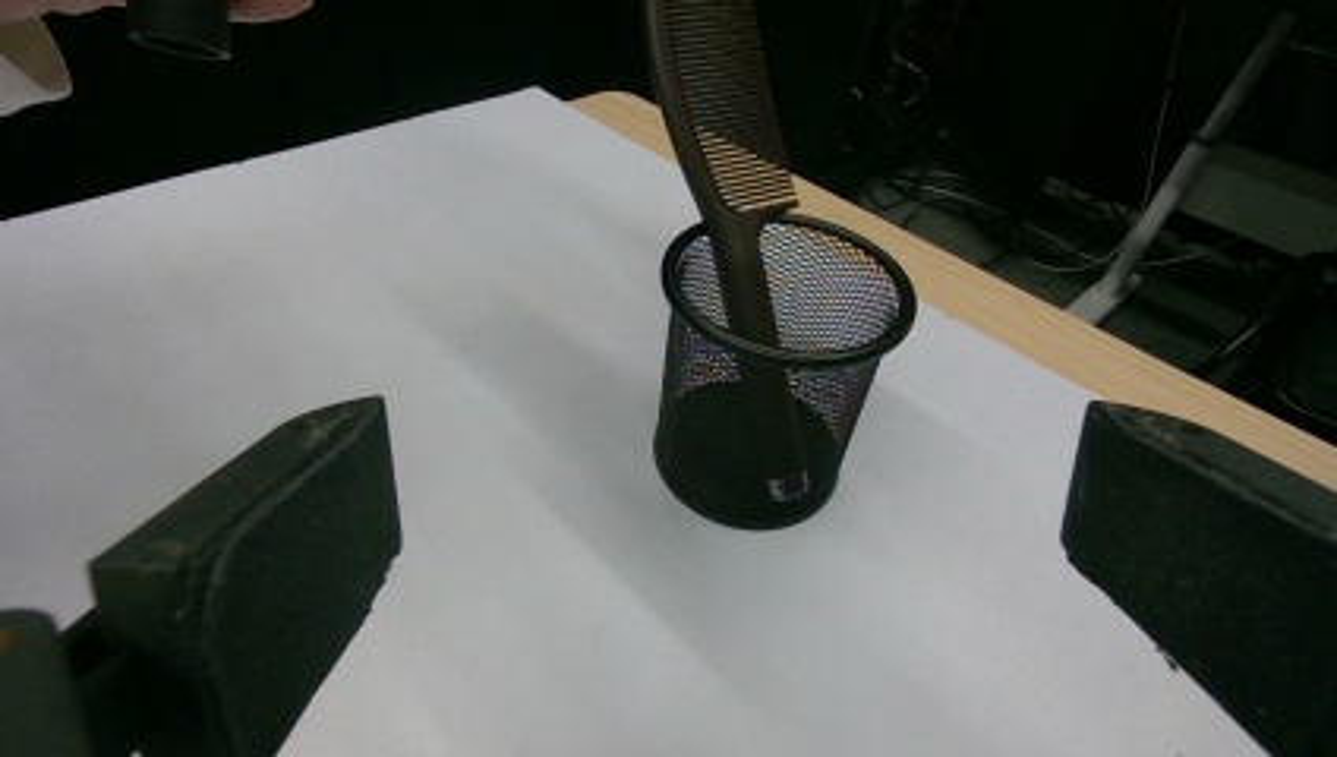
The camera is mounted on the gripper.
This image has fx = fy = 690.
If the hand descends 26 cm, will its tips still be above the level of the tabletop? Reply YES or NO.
NO
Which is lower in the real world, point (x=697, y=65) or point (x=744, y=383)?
point (x=744, y=383)
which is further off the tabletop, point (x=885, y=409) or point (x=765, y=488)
point (x=765, y=488)
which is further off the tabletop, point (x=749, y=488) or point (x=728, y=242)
point (x=728, y=242)
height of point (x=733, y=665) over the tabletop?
0.0 cm
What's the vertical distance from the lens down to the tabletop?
23.7 cm
